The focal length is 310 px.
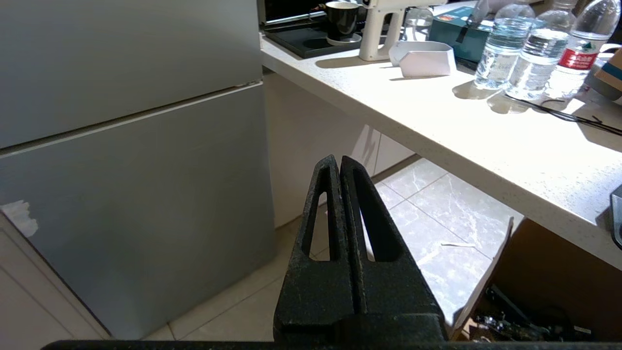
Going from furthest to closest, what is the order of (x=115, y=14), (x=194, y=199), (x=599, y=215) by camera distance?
(x=194, y=199) → (x=115, y=14) → (x=599, y=215)

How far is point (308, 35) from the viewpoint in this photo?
913mm

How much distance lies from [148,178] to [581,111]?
0.93 m

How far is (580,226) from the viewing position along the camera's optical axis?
389 millimetres

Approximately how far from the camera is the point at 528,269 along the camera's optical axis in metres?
1.06

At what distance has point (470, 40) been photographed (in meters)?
0.74

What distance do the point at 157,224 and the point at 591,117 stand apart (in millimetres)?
994

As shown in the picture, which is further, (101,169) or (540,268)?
(540,268)

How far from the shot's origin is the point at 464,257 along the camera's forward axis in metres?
1.29

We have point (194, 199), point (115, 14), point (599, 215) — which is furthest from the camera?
point (194, 199)

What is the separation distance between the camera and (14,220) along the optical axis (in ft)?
2.05

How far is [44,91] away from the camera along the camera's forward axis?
0.55m

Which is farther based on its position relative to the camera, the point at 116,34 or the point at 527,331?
the point at 527,331

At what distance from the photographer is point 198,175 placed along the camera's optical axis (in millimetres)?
834

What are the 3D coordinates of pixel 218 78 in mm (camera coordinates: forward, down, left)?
(730, -220, 215)

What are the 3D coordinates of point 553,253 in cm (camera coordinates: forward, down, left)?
(97.9, 25.9, -77.3)

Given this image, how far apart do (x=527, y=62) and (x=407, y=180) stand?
1.08 m

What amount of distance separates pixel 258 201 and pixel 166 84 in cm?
47.5

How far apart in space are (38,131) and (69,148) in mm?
56

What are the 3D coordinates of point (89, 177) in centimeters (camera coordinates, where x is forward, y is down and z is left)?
(66.7, 1.1, 47.4)

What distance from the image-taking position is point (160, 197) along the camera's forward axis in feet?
2.61

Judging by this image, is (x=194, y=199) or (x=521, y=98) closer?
(x=521, y=98)

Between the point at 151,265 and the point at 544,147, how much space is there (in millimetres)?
971
